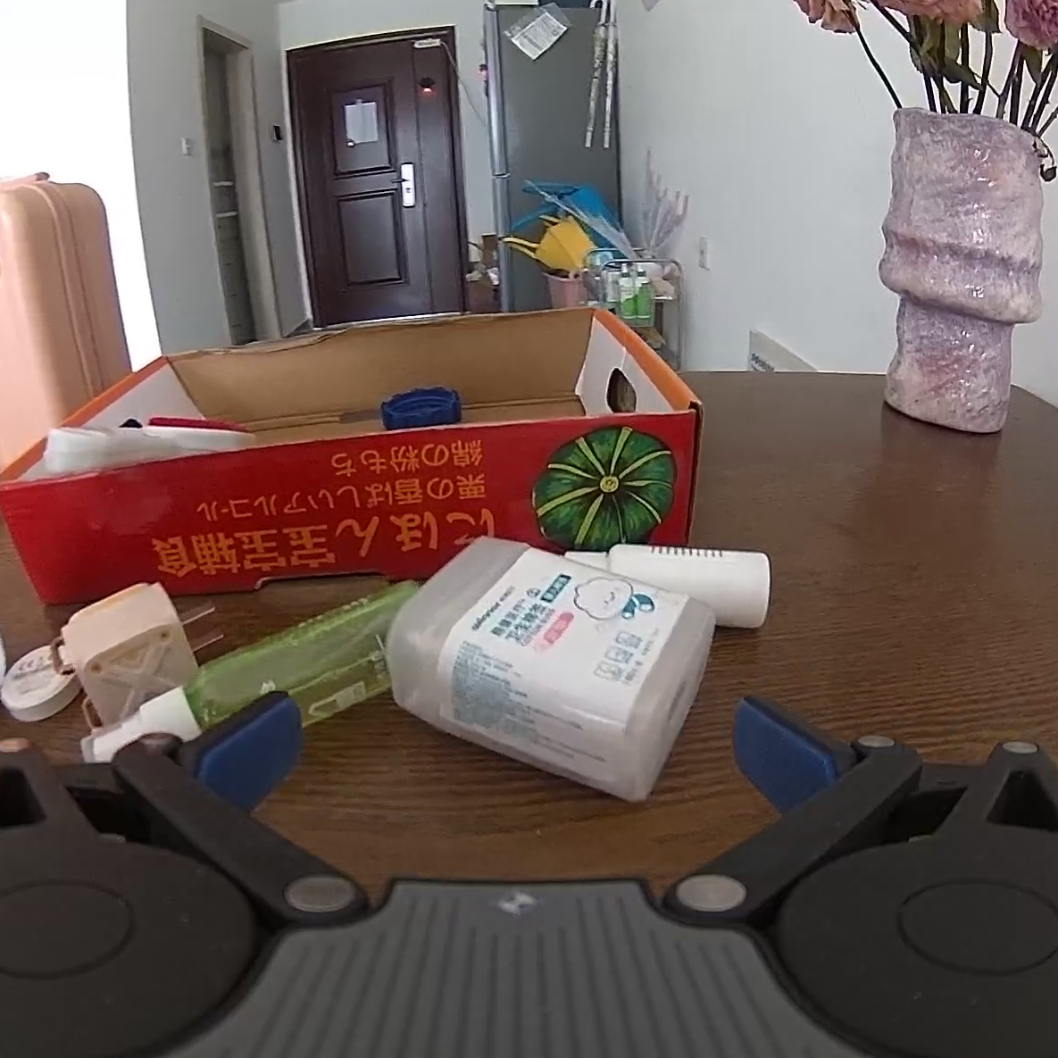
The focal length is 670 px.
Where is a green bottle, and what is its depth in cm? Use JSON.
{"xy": [303, 665], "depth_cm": 20.2}
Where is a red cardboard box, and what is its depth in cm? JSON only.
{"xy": [338, 522], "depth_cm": 26.7}
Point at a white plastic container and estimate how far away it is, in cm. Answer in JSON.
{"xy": [562, 665], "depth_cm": 17.3}
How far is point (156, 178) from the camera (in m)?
2.24
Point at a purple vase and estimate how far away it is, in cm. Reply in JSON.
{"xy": [959, 272], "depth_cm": 36.3}
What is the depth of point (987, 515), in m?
0.31
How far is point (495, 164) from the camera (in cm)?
259.4
